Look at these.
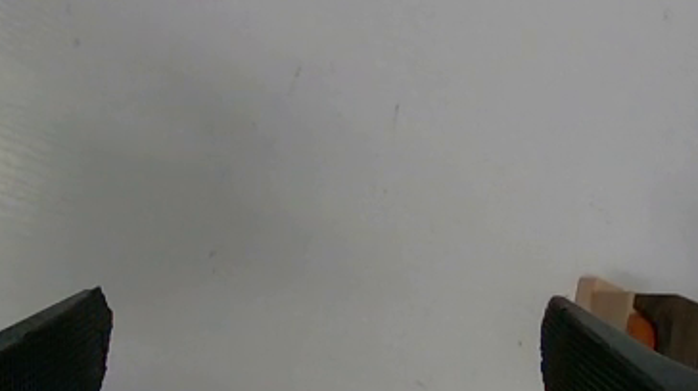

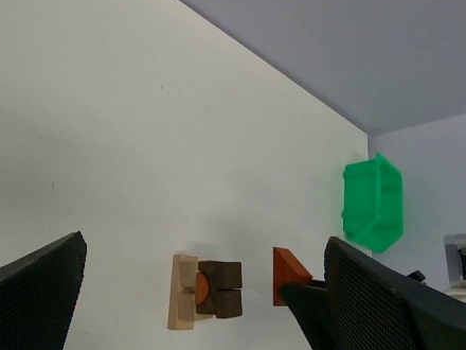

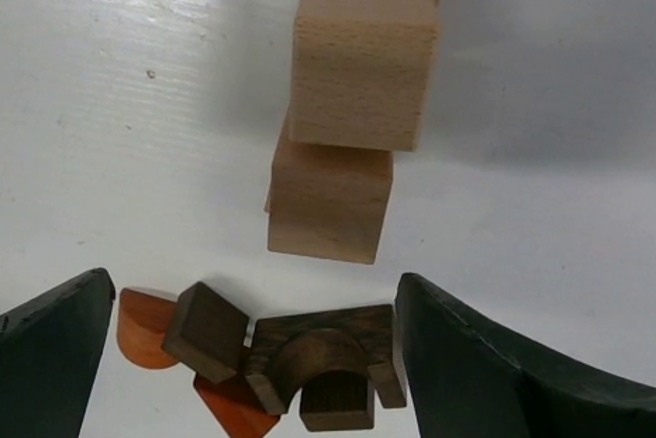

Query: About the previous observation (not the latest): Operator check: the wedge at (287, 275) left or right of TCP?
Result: Right.
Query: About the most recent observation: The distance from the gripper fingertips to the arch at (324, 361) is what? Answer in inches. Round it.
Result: 4 inches.
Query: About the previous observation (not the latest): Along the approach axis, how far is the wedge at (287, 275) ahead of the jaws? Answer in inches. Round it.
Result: 5 inches.
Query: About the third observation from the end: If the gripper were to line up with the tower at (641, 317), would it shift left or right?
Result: Right.
